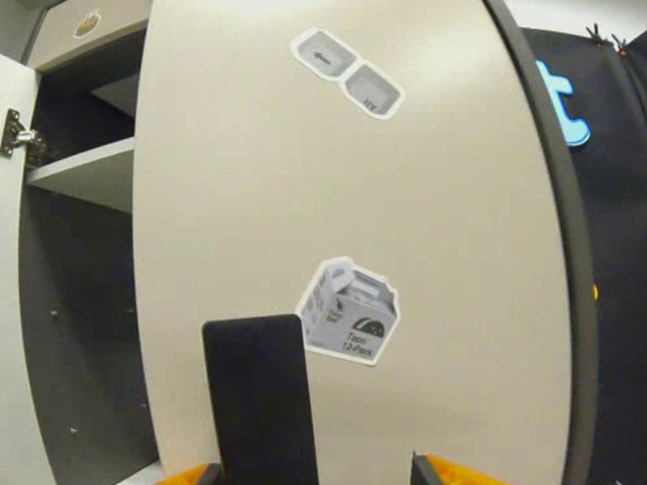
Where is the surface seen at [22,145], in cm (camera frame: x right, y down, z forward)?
(-32.5, -13.1, 36.0)

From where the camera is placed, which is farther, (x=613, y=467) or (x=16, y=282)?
(x=613, y=467)

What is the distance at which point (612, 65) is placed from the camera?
796mm

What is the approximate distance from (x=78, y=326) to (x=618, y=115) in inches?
45.03

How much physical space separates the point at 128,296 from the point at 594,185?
89.7 cm

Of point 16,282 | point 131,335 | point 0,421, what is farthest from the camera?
point 131,335

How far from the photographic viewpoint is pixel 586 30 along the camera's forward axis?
0.848m

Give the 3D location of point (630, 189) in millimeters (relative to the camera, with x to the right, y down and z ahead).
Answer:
(662, -147, 716)

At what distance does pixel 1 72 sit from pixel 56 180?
0.168 meters

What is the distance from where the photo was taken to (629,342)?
64.3 centimetres

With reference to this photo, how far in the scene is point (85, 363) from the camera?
425 millimetres

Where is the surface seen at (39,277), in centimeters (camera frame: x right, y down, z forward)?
(-31.1, 3.6, 38.1)

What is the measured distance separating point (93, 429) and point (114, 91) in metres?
0.509

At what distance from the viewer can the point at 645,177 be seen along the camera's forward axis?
71.5 cm

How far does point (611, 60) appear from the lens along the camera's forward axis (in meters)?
0.800

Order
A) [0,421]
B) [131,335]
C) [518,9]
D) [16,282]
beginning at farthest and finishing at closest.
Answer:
1. [518,9]
2. [131,335]
3. [16,282]
4. [0,421]

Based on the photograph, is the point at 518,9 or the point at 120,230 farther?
the point at 518,9

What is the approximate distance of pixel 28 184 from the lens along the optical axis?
377 mm

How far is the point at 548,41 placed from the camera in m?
0.848

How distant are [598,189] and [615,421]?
0.537m

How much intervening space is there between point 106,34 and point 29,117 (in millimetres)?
137

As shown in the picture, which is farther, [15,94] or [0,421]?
[15,94]

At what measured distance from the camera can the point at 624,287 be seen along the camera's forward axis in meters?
0.675
